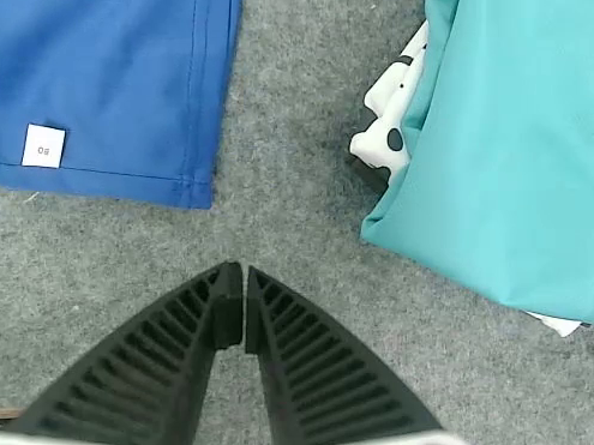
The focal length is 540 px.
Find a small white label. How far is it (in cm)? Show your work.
Pixel: (43, 145)
Edges: (40, 167), (47, 126)
Span in the image = sqrt((47 - 40)^2 + (167 - 126)^2) = 42 px
Real span: about 1.8 cm
Depth = focal length * real span / span in the image = 540 * 1.8 / 42 = 23.1 cm
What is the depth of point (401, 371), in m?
0.28
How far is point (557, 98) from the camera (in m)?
0.23
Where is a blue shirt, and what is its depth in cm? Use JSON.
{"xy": [64, 35], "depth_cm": 23.3}
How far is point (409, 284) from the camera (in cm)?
27.9
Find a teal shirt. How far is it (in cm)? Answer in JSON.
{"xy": [532, 120], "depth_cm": 23.3}
